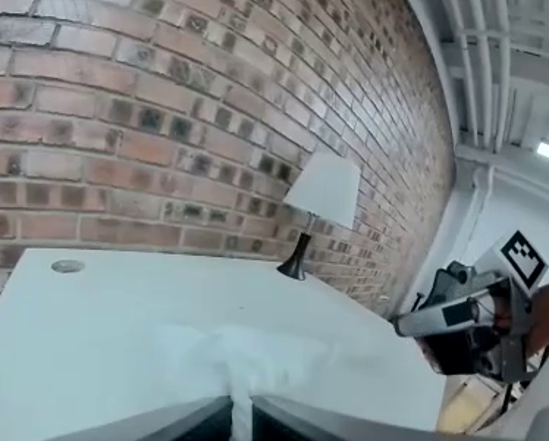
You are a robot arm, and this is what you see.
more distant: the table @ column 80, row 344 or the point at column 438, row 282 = The point at column 438, row 282.
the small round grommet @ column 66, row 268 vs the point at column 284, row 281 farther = The point at column 284, row 281.
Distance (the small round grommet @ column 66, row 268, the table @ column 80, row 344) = 202 mm.
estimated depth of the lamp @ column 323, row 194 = 603 mm.
